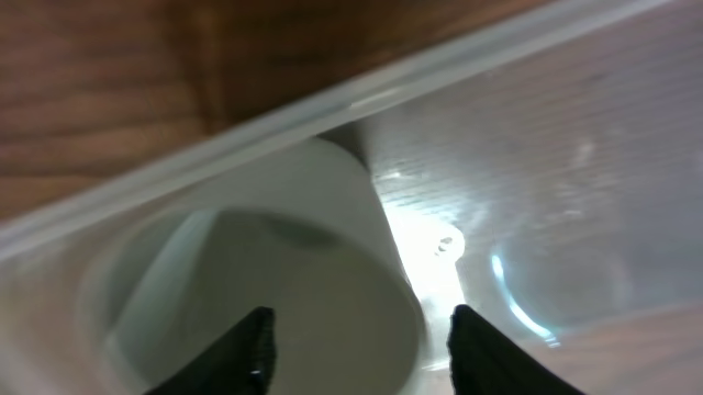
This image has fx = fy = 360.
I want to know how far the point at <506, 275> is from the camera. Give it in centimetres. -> 18.1 cm
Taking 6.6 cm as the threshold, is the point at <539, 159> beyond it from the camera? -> Yes
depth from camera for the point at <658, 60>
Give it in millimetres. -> 138 mm
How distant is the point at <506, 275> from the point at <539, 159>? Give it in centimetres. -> 6.2 cm
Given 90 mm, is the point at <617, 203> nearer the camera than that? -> No
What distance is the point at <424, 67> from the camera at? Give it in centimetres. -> 14.0 cm
